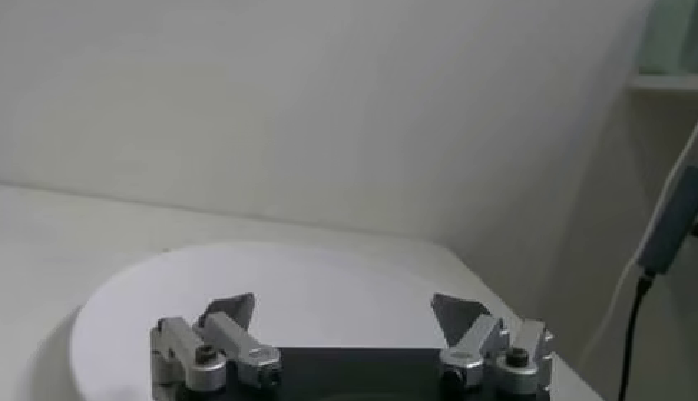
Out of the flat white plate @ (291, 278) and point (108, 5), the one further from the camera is point (108, 5).
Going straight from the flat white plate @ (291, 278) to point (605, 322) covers 0.598 meters.
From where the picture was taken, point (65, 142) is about 0.571 meters away.
